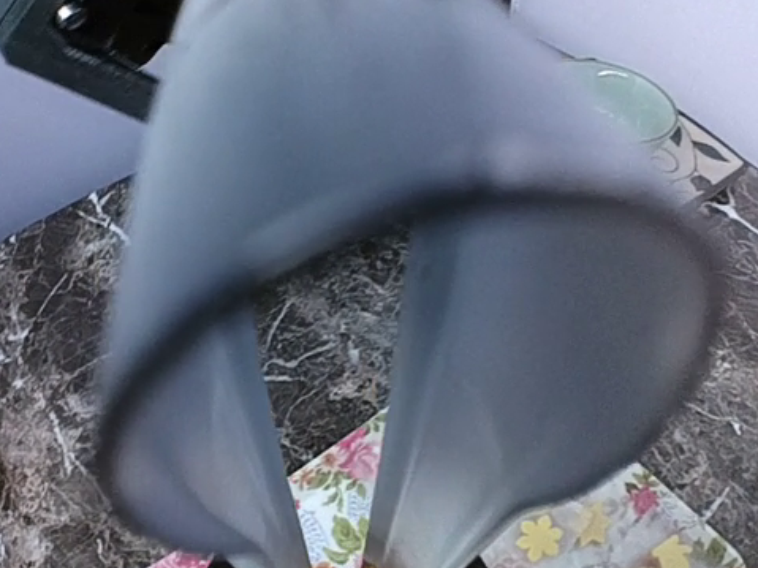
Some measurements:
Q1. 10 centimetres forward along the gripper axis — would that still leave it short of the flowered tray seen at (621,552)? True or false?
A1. false

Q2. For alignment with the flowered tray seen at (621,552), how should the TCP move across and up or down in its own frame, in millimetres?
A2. 136 millimetres right and 143 millimetres down

